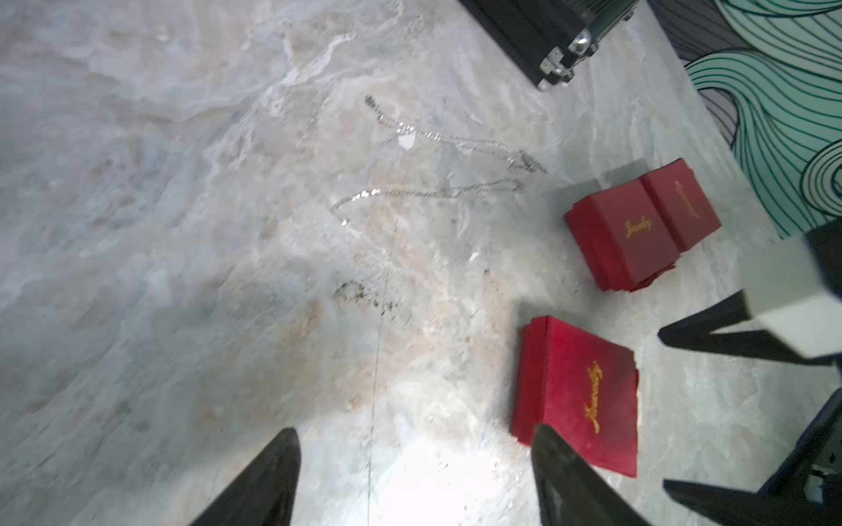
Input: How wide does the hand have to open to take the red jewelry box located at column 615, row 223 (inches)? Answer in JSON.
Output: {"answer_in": 3.3}
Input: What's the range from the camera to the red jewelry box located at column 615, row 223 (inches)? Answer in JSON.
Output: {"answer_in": 10.6}
